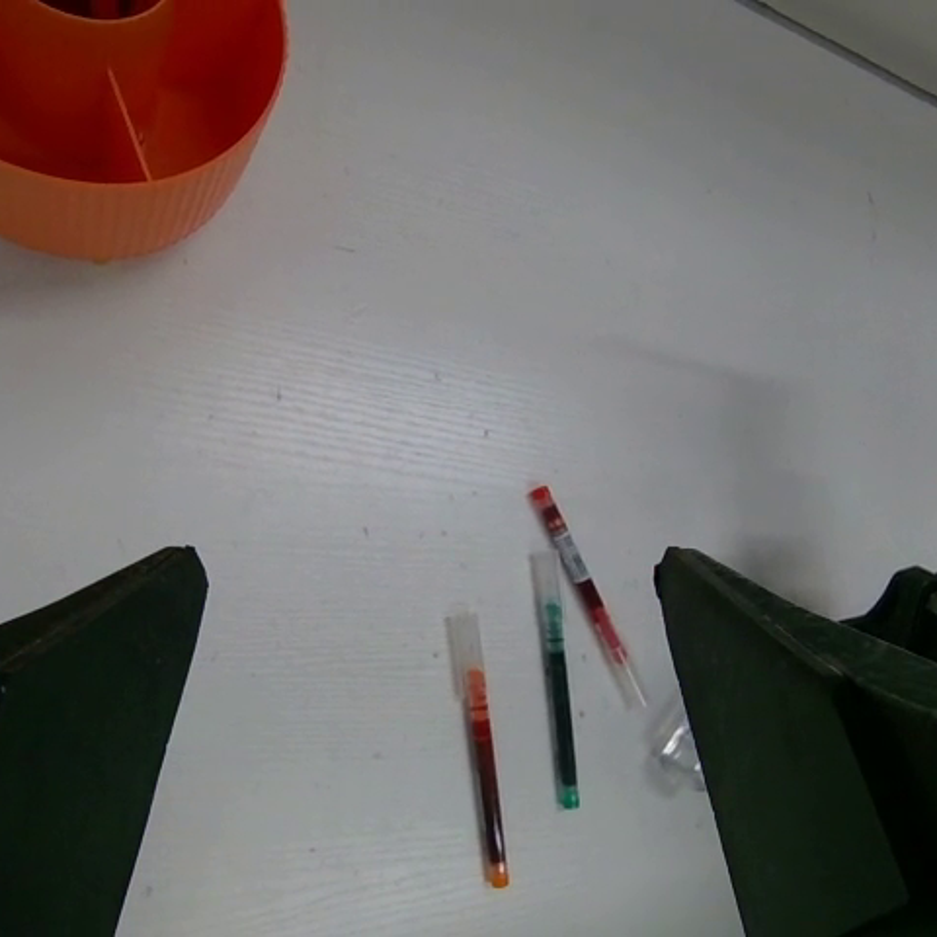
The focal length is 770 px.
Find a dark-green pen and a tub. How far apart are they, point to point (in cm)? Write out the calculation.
Dark-green pen: pixel (557, 703), depth ≈ 41.9 cm
Tub: pixel (123, 196), depth ≈ 27.0 cm
Difference across the image ≈ 28.3 cm
Depth difference = 41.9 - 27.0 = 14.9 cm
Total distance = √(difference across the image² + depth difference²) = √(28.3² + 14.9²) = 32.0 cm
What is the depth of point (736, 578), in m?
0.121
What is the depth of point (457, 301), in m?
0.427
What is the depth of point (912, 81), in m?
0.671
